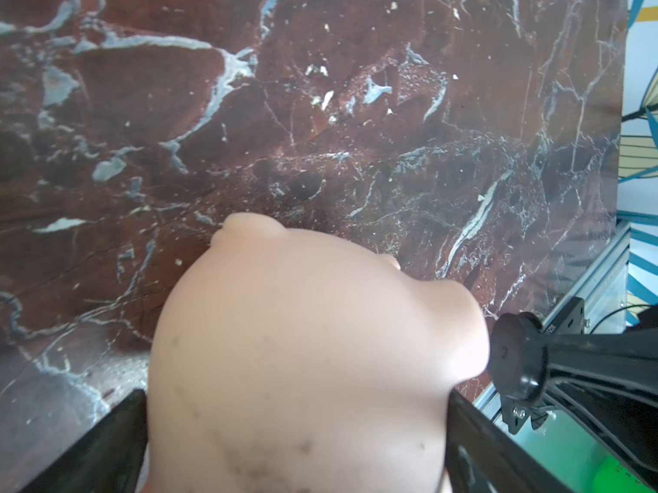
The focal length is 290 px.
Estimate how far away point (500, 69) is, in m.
0.251
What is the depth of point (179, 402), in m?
0.074
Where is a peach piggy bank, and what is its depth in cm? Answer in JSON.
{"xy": [313, 355], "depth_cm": 7.4}
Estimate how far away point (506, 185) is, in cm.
28.2
